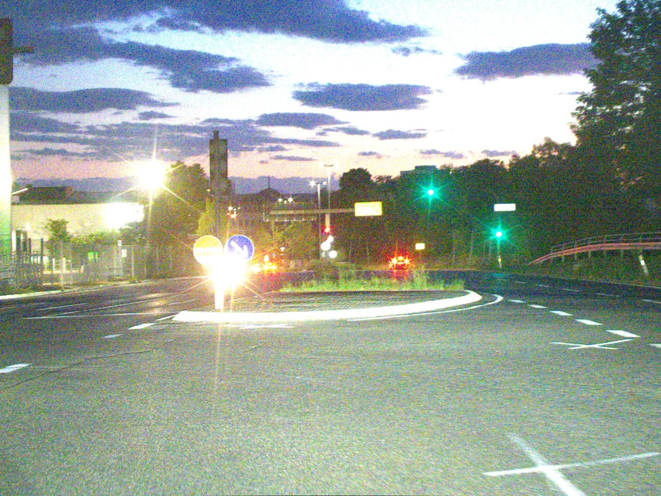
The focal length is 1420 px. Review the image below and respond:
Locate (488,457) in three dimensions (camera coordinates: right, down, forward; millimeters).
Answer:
(1139, 1507, 10254)

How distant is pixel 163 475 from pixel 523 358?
394 inches

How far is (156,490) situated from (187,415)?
12.7 feet

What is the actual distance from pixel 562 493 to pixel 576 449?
1866mm

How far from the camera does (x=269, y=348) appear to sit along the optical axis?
67.7ft

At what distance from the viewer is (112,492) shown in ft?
28.7

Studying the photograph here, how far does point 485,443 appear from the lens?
36.2ft

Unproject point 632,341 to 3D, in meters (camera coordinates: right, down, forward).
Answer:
(4.59, 1.41, 21.54)

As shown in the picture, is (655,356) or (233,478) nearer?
(233,478)

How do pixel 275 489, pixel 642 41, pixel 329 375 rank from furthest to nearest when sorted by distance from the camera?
1. pixel 642 41
2. pixel 329 375
3. pixel 275 489

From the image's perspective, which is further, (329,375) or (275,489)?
(329,375)

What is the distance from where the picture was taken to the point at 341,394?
14.5 metres

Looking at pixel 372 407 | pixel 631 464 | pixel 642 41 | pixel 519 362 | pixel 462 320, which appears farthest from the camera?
pixel 642 41

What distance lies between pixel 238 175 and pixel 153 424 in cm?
1720

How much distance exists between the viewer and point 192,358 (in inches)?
744

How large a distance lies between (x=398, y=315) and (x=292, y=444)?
17156 mm

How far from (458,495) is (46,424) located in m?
4.70

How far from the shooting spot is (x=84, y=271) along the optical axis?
71.2m

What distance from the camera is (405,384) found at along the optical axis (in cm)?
1543

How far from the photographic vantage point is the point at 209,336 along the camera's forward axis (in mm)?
23240

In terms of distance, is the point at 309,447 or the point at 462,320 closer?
the point at 309,447

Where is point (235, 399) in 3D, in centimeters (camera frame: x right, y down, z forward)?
(-94, 149, 1402)

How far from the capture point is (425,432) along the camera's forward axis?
1177 cm
